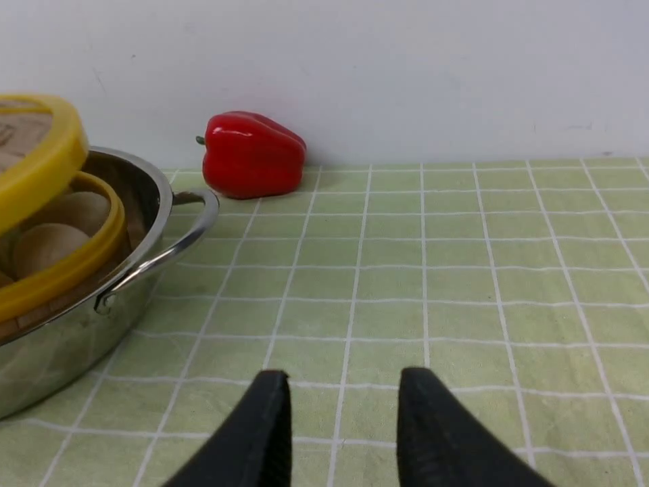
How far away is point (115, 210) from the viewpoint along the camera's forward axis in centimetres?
36.9

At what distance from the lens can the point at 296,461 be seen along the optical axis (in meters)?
0.299

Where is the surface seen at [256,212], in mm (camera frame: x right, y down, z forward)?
(-58, -26, 525)

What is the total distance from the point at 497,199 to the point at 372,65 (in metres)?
0.154

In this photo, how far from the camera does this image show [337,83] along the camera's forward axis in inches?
21.07

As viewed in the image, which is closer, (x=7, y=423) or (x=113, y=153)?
(x=7, y=423)

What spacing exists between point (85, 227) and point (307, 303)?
0.147 metres

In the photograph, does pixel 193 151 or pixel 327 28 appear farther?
pixel 193 151

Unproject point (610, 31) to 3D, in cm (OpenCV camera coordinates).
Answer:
(22.3, -16.5, 48.4)

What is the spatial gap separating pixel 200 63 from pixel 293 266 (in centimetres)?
21.4

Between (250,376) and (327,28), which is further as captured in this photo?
(327,28)

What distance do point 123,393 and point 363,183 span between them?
285mm

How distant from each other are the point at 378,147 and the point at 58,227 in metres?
0.301

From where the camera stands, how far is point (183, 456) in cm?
30.9

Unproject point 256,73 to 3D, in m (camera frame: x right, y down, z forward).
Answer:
(-0.059, -0.148, 0.538)

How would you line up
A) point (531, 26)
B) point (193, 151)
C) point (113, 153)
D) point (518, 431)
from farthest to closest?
point (193, 151), point (531, 26), point (113, 153), point (518, 431)

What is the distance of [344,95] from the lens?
21.28 inches

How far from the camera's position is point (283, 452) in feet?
0.332

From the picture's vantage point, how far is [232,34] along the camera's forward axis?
0.520 metres

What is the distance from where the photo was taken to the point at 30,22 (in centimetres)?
53.5

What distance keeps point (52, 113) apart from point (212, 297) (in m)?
0.156

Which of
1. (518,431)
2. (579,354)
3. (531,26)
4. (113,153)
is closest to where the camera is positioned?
(518,431)

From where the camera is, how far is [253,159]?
509 millimetres
